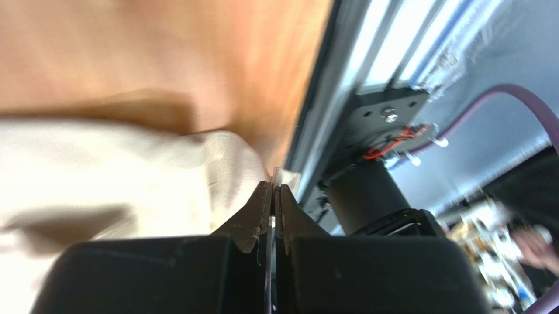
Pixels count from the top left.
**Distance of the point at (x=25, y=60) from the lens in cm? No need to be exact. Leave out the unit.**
10

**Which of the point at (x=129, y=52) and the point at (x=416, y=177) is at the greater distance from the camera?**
point at (x=416, y=177)

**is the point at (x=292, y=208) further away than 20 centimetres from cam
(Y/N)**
N

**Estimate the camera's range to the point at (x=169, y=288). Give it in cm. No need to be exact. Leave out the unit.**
3

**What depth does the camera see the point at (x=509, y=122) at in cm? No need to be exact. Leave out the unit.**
35

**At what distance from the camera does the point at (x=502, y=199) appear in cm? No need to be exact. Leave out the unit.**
83

